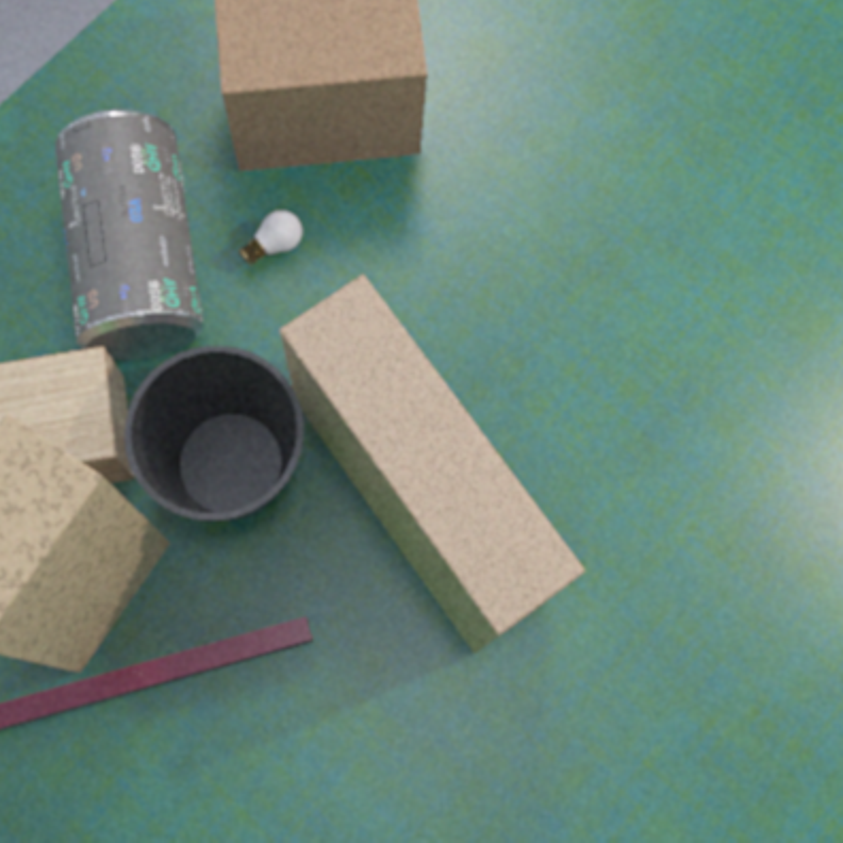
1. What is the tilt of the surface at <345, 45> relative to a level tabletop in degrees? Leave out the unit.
0
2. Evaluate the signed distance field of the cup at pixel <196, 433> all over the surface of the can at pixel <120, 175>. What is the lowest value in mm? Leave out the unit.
29
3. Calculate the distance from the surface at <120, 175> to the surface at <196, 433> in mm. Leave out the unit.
143
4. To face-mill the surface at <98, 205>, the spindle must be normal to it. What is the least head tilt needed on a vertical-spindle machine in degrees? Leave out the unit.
16
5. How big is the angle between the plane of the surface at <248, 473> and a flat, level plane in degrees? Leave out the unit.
0
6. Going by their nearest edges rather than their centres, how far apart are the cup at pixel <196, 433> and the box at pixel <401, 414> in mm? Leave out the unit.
5
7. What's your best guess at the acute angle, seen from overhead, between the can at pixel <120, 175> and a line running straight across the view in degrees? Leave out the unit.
79
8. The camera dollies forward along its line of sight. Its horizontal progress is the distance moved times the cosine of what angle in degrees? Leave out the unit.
76
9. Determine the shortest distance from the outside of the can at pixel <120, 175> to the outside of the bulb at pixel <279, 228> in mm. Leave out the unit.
27
